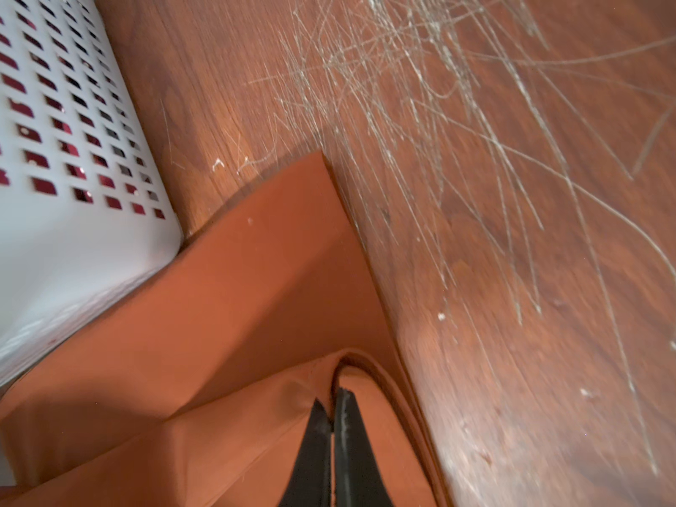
From the camera's point of view, is pixel (587, 407) more than 0.06 metres away? yep
What depth would a depth sensor at the camera report for pixel (194, 315)? Reply in plain English. The z-distance from the camera to pixel (194, 315) is 0.169 metres.
closer to camera: pixel (74, 398) or pixel (500, 68)? Reply in plain English. Of pixel (74, 398) and pixel (500, 68), the one in front from the camera's view is pixel (500, 68).
What is the direct line distance between pixel (251, 349) and pixel (244, 251)? Reply in plain English. The distance separating pixel (251, 349) and pixel (244, 251) is roughly 0.050 metres.
Give me the depth of pixel (633, 493). Reply in plain English. In camera coordinates, pixel (633, 493) has a depth of 0.105 metres.
Depth estimate for pixel (244, 251), please. Reply in plain English. The distance from the camera to pixel (244, 251) is 0.158 metres.
Find out if pixel (251, 349) is farther than 0.08 metres from the camera yep
